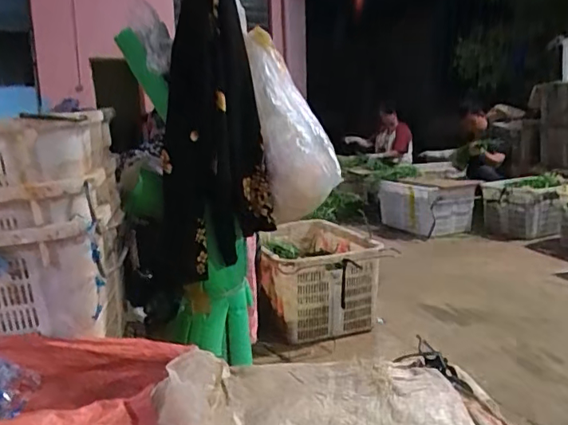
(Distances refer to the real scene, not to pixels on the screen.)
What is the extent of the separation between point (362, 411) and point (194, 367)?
0.971ft

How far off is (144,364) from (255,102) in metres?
0.57

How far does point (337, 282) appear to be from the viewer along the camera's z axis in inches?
91.55

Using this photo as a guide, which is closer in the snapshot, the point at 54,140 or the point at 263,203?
the point at 54,140

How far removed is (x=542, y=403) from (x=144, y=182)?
4.951 feet

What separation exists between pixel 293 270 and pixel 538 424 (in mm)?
988

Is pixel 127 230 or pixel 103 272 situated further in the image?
pixel 127 230

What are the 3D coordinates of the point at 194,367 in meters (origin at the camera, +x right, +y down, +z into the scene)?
(-0.156, 0.270, 0.935)

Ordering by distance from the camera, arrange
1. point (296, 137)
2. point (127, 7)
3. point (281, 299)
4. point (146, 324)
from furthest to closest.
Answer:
point (281, 299) → point (146, 324) → point (296, 137) → point (127, 7)

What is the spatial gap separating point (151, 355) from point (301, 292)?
4.110ft

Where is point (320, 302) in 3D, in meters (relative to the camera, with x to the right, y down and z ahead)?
(0.154, 0.383, 2.281)

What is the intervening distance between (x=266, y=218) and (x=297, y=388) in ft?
1.42

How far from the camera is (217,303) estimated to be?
1.31 metres

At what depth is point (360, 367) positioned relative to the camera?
1.02 metres

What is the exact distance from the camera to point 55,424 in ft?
2.81

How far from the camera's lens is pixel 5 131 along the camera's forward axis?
856mm

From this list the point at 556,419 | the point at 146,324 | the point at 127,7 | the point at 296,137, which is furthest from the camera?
the point at 556,419

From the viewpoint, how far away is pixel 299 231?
117.74 inches

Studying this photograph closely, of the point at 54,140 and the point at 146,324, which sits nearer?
the point at 54,140

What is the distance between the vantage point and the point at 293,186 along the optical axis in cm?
122.1

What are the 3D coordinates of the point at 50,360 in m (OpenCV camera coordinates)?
(-0.429, 0.273, 0.985)

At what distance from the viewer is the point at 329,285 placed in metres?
2.29

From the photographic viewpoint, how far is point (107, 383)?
1.02 meters
